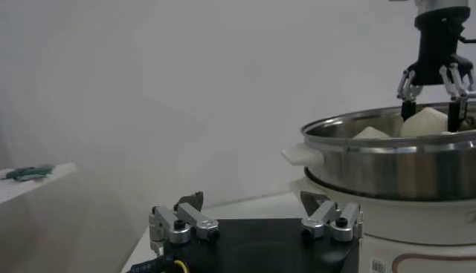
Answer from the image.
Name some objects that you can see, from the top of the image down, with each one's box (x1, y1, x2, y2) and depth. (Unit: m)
1. metal steamer pot: [282, 107, 476, 201]; 0.255 m
2. green cloth: [5, 165, 54, 182]; 0.456 m

